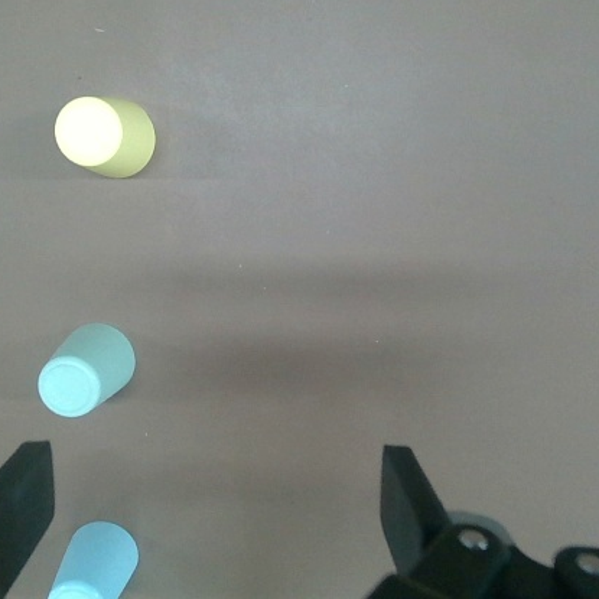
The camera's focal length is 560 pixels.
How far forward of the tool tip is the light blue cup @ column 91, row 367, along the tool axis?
32.0 centimetres
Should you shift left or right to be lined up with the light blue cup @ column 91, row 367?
left
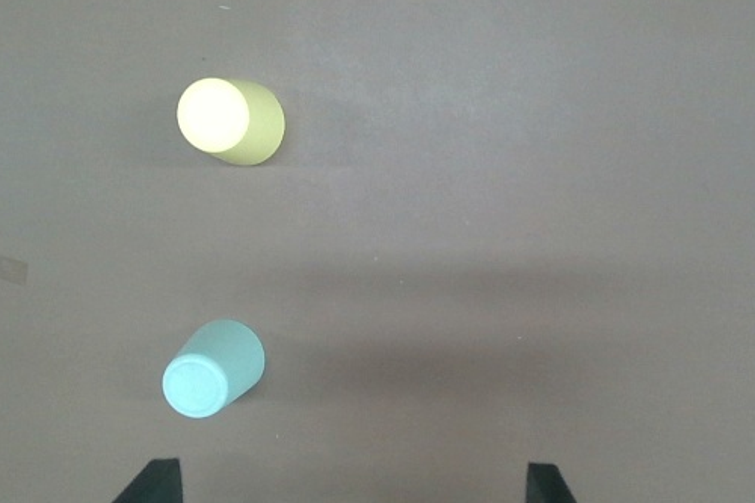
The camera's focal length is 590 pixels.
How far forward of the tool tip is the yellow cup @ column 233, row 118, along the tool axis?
30.4 centimetres
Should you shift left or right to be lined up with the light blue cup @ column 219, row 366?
left
